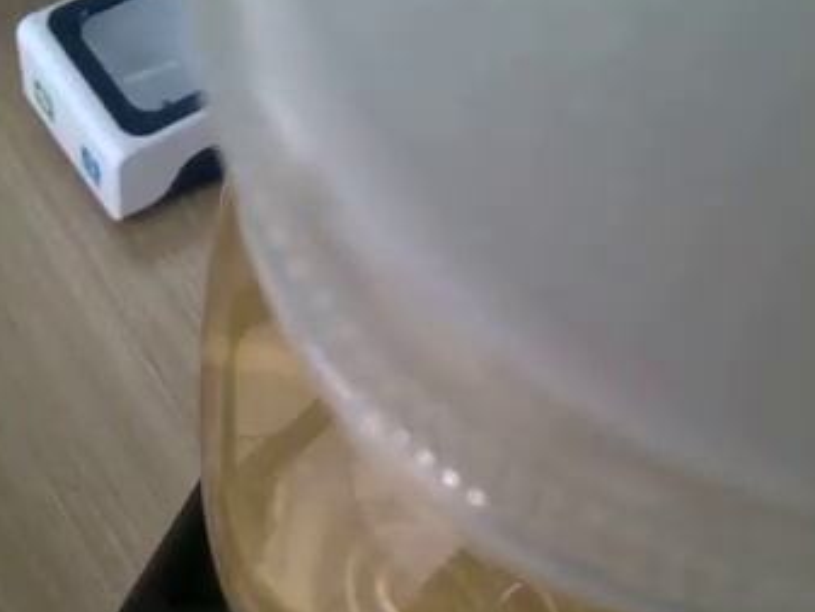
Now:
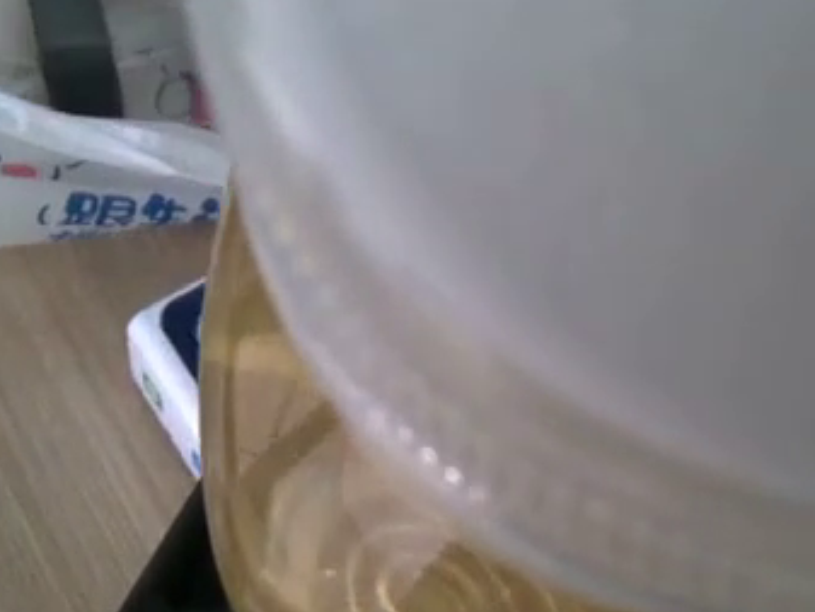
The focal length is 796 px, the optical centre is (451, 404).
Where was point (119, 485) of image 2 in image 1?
[19, 175]
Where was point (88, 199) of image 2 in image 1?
out of view
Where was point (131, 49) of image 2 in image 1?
out of view
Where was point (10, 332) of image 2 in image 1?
out of view
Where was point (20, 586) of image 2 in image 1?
out of view
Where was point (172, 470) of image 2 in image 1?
[68, 167]
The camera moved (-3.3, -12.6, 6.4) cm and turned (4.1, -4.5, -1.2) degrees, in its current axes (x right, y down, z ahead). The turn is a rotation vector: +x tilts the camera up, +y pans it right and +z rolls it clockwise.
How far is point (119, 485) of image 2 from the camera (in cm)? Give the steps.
Match in image 1: (19, 175)
Lens distortion: small
With the camera's turn undone = (19, 175) rotated by (-4.1, 4.5, 1.2) degrees = (107, 235)
Shift in y = 235 − 485 = -250 px
Pixels from centre = 235 − 404 = -169 px
Depth = (focal length × move down − pixels from centre × move ahead) ÷ shift = (796 × (-12.6) − (-169) × 6.4) ÷ (-250) = (-10029.6 − (-1081.6)) ÷ (-250) = -8948 ÷ (-250) = 35.8 cm
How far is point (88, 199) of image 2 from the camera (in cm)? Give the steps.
Match in image 1: out of view, so can't triangulate
Depth by eye ≈ 36.9 cm
